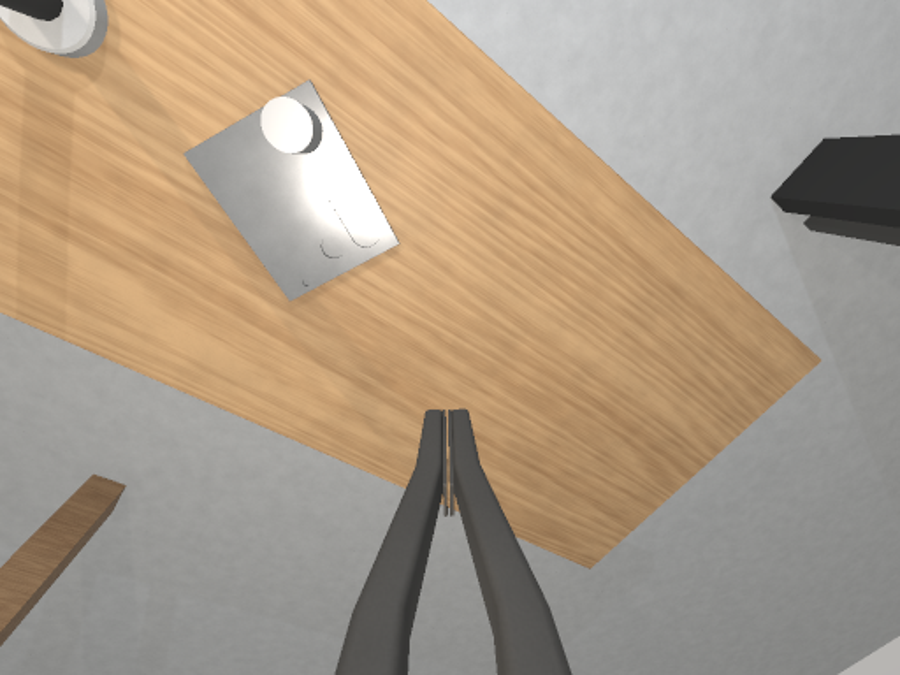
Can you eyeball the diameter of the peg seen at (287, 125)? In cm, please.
4.9 centimeters.

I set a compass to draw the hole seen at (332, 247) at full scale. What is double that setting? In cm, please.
2.8 centimeters.

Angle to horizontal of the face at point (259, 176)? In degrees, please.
0°.

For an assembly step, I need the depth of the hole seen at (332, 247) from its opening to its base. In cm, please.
0.6 centimeters.

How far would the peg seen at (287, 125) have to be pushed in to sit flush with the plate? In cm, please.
5.3 centimeters.

